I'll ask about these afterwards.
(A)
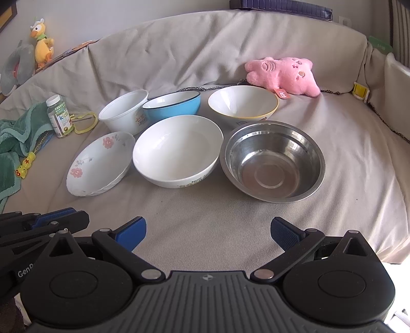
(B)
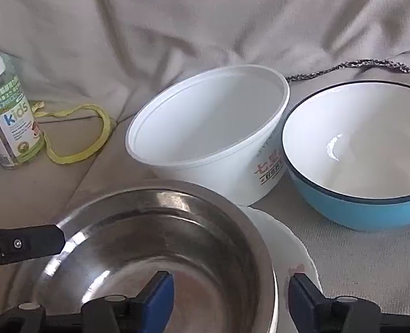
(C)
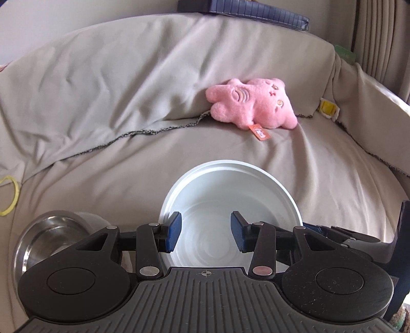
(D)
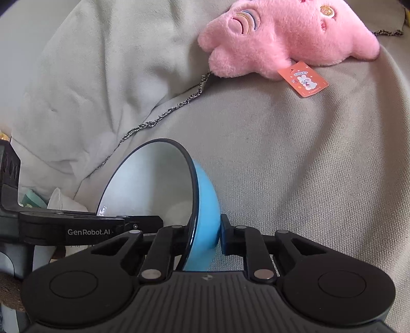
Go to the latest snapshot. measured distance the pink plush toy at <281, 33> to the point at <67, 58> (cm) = 35.0
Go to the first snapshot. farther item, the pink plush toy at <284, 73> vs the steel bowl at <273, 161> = pink plush toy
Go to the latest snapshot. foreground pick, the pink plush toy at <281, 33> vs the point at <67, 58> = pink plush toy at <281, 33>
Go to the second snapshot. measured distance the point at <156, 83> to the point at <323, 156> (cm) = 35.4
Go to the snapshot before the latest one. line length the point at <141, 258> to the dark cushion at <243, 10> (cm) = 51.8
